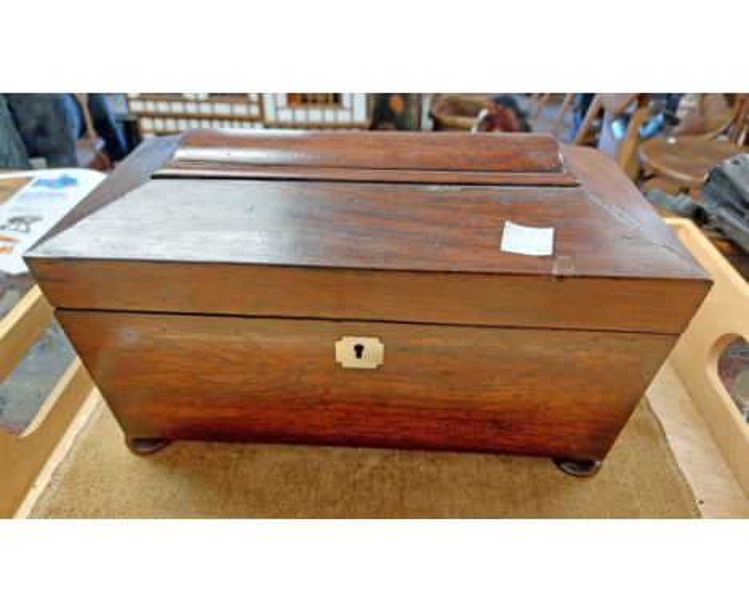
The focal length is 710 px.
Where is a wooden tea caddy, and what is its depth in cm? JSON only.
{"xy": [372, 295], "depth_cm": 31.1}
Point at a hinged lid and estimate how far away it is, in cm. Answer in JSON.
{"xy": [373, 237], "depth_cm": 31.5}
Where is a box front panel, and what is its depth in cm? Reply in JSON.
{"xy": [370, 396], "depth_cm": 35.1}
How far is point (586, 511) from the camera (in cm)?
36.7
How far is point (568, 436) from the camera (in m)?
0.36
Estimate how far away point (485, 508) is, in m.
0.37
